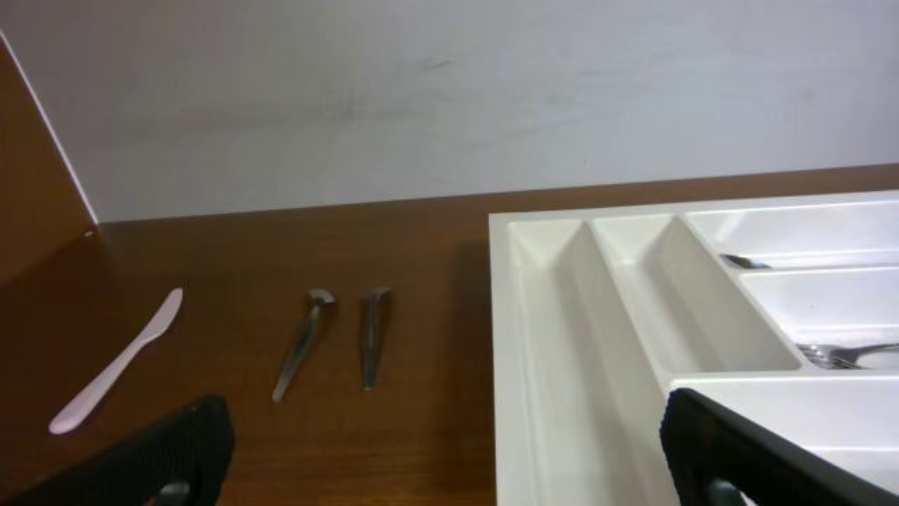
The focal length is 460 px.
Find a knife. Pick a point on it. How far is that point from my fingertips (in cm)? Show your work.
Where the fingertips would meet: at (446, 415), depth ≈ 9.5 cm
Knife: at (120, 360), depth ≈ 37.6 cm
Forward = object depth − fingertip depth = 37.6 − 9.5 = 28.1 cm
Right of the fingertips ≈ -27.5 cm
Down from the fingertips ≈ 5.5 cm
Distance = √(forward² + right² + down²) = √(28.1² + (-27.5)² + 5.5²) = 39.7 cm
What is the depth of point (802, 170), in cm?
59.6
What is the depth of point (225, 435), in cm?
9.4
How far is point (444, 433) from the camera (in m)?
0.290
